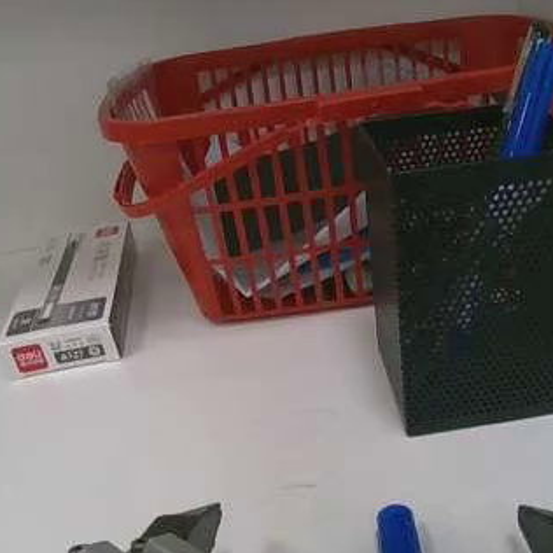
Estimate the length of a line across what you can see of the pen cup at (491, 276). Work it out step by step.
Actual size ≈ 12.9 cm
Endpoints: (471, 109), (508, 418)
Size in the image = √((508 − 471)² + (418 − 109)²) = 311 px
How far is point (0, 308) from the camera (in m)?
0.426
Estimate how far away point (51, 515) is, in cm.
26.6
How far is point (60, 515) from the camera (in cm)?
26.6
